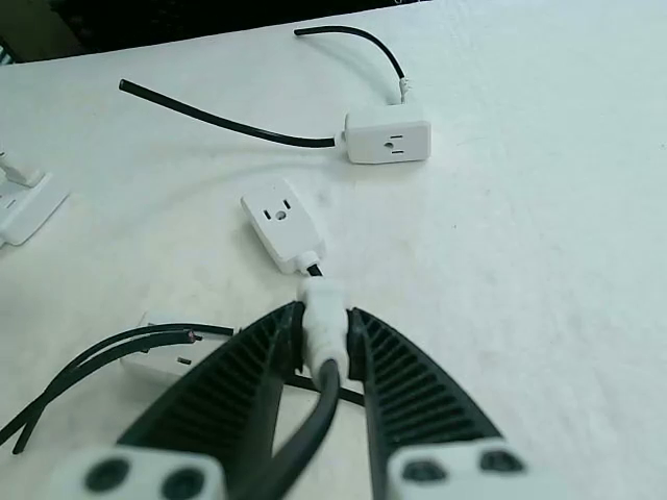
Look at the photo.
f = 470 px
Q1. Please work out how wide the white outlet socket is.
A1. 0.030m

